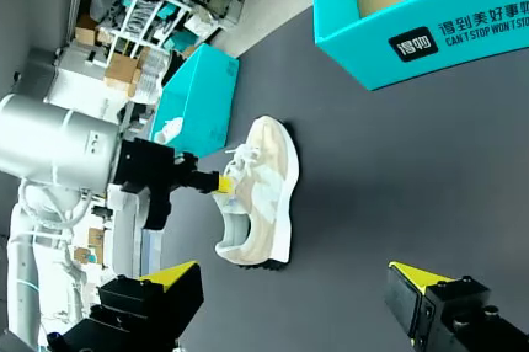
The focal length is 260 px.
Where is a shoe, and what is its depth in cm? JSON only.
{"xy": [262, 170], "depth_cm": 44.2}
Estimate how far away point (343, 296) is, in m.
0.354
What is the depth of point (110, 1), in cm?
213.0
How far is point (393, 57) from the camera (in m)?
0.309
